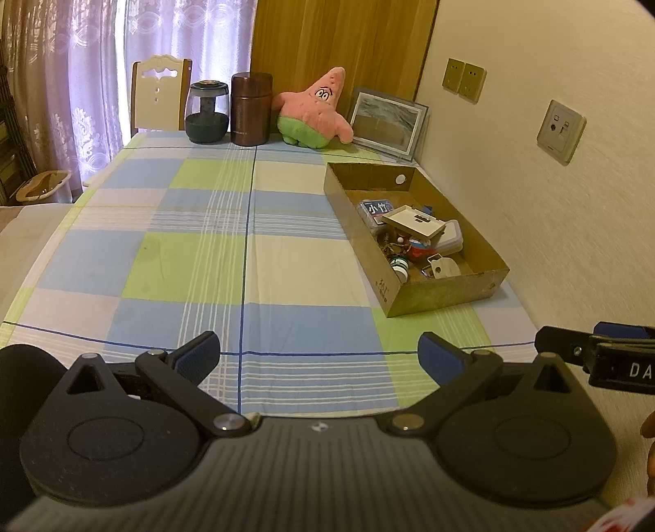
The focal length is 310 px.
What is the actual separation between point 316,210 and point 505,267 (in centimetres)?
34.9

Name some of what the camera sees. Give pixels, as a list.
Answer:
- curtains (74, 82)

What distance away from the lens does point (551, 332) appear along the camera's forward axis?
140mm

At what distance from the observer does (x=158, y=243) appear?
436 millimetres

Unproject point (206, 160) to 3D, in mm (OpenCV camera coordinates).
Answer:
(-268, -236, 665)

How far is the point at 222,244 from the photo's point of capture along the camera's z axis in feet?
1.511

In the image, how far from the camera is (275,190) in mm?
599

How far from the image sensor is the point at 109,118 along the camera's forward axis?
4.365 ft

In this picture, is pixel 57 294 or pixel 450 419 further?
pixel 57 294

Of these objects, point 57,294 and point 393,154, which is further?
point 393,154

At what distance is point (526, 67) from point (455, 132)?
27.1cm

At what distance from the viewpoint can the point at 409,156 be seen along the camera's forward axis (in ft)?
2.600

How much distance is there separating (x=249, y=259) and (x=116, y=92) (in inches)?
63.46

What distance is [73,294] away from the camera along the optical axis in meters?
0.330

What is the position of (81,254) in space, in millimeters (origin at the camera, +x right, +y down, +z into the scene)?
(-384, -9, 385)

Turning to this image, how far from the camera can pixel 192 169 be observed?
24.59 inches

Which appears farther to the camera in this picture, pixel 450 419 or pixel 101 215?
pixel 101 215

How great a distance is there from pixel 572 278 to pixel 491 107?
1.256ft
